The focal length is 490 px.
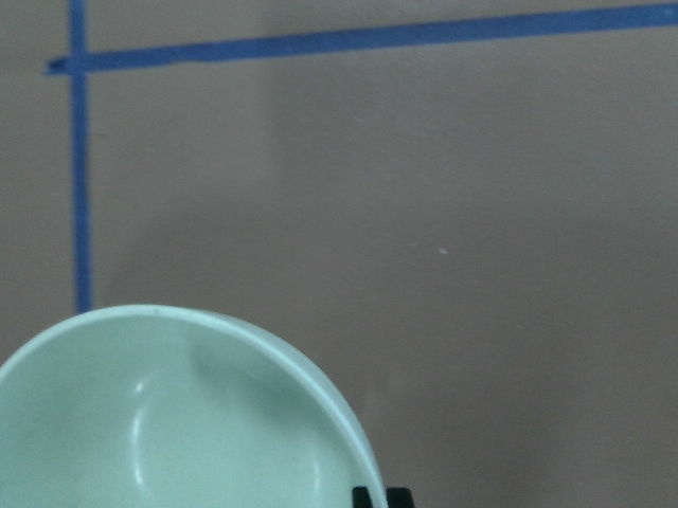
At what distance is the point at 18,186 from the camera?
10.11 inches

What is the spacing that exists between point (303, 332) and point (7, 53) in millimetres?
215

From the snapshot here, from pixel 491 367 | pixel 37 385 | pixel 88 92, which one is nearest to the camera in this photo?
pixel 37 385

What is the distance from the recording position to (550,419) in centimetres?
22.0

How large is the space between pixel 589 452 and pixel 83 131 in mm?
289

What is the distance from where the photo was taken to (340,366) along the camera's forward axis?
0.232 m

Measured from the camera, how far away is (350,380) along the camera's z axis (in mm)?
231

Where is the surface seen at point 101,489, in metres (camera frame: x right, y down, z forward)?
(-0.094, 0.093, 0.191)

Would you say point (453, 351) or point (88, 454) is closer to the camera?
point (88, 454)

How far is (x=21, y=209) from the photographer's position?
0.256 m

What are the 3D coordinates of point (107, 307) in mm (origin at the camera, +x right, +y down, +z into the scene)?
(-119, 28, 250)

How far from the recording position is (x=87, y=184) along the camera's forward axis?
9.90 inches

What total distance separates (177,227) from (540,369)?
18.5cm

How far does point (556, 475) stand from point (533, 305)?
0.077 m

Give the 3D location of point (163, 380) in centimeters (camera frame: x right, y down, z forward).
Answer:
(-6.9, 5.0, 19.2)

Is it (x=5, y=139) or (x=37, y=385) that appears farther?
(x=5, y=139)

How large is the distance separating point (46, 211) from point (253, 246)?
11.3 cm

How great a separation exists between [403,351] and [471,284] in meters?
0.045

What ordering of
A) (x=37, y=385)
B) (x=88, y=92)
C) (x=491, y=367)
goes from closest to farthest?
(x=37, y=385)
(x=491, y=367)
(x=88, y=92)

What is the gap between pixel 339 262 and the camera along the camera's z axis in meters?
0.233

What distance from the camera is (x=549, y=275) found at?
0.221 meters

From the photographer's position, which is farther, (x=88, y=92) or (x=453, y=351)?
(x=88, y=92)

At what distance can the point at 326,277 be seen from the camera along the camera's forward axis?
23.4cm
